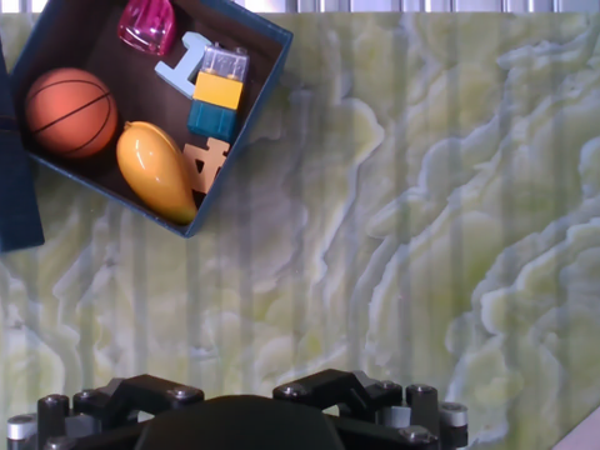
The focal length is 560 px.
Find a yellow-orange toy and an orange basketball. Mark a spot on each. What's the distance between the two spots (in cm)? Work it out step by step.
Yellow-orange toy: at (151, 163), depth ≈ 38.9 cm
Orange basketball: at (71, 108), depth ≈ 36.6 cm
Offset across the image ≈ 5.8 cm
Depth offset = 38.9 − 36.6 = 2.3 cm
Straight-line distance = √(offset across the image² + depth offset²) = √(5.8² + 2.3²) = 6.2 cm
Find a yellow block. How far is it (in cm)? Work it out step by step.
Position in the image: (218, 91)
Opposite edges: (195, 85), (240, 96)
Span in the image = √((240 − 195)² + (96 − 85)²) = 46 px
True span ≈ 3.3 cm
Depth = focal length × true span / span in the image = 560 × 3.3 / 46 = 40.2 cm
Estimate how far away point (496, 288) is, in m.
0.431
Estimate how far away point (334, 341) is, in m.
0.429
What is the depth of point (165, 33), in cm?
40.6
